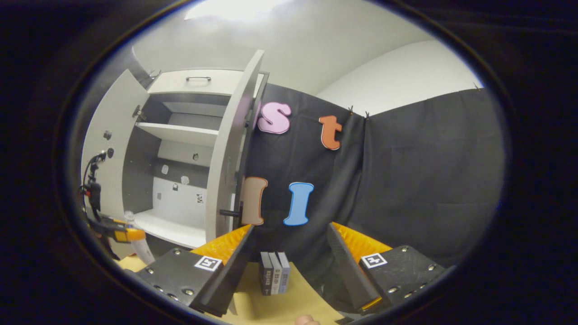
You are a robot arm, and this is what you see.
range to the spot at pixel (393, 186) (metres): 0.664
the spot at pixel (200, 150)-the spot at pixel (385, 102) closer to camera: spot at pixel (200, 150)
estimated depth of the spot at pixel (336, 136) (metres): 0.914
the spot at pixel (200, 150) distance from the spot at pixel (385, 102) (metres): 1.310
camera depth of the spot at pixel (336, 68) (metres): 1.274
